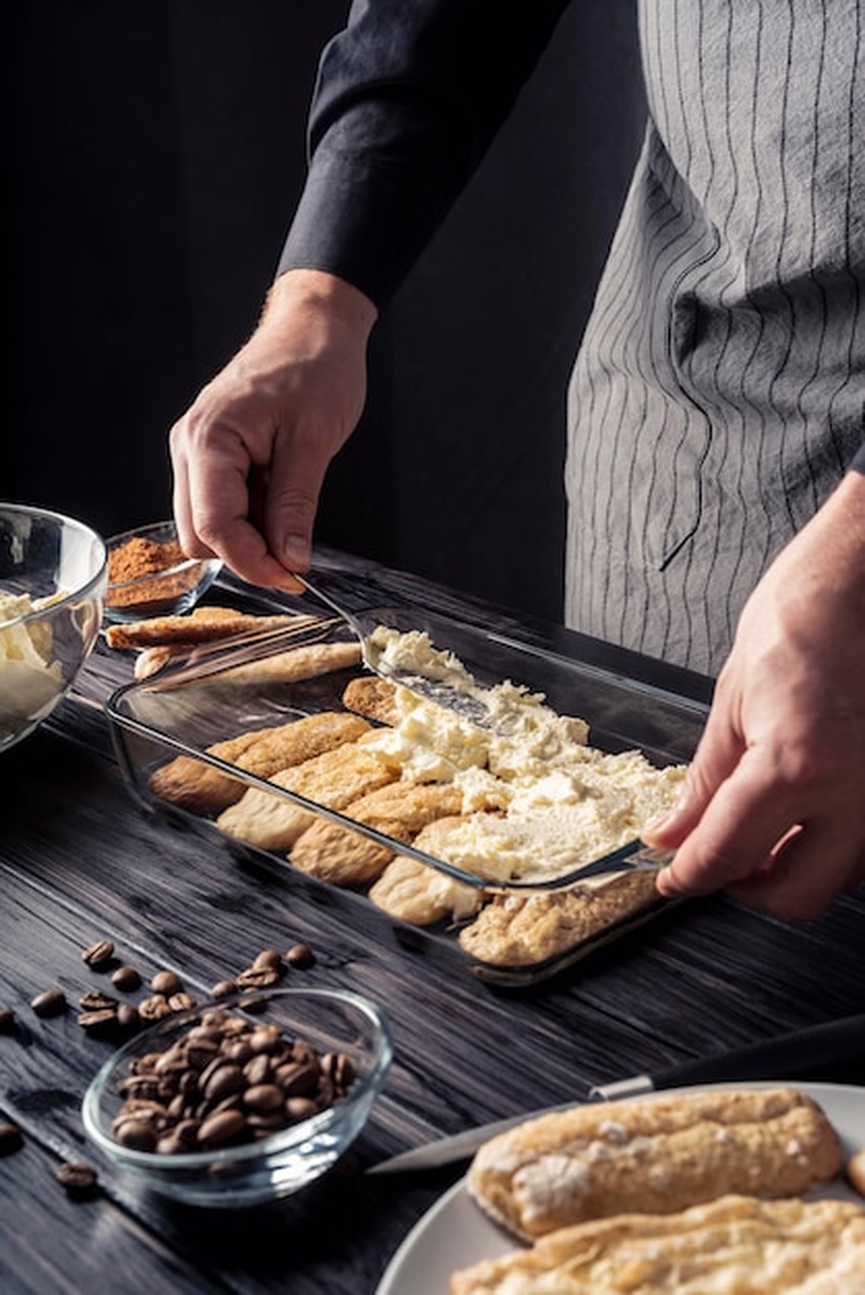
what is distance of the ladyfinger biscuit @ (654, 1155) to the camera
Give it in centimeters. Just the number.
83
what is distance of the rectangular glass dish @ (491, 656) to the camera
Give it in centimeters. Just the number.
120
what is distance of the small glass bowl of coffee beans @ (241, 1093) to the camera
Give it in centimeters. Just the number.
87
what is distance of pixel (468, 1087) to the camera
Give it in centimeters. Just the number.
93
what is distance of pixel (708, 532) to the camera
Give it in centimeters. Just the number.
140
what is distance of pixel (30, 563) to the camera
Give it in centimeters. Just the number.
128
